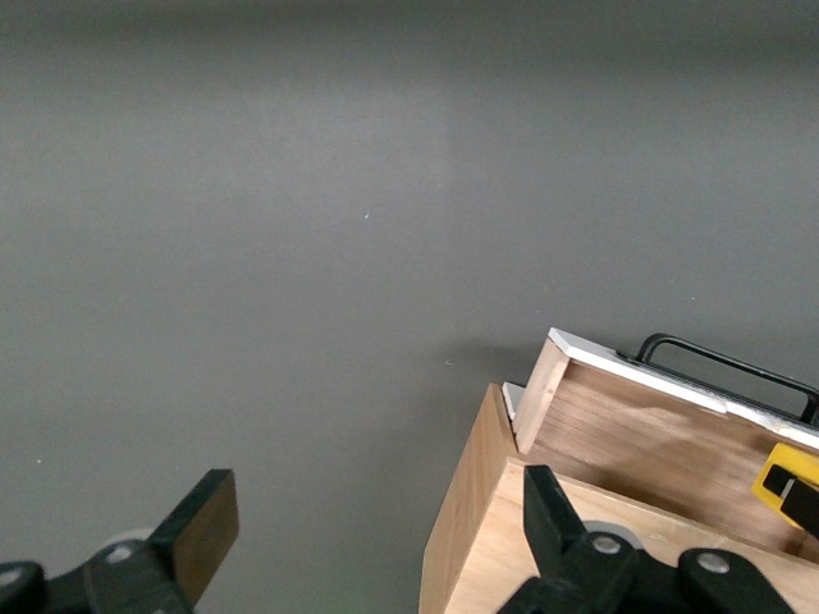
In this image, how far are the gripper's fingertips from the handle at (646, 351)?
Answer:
0.347 m
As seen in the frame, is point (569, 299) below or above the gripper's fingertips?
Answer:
above
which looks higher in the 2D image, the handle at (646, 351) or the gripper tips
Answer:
the handle at (646, 351)
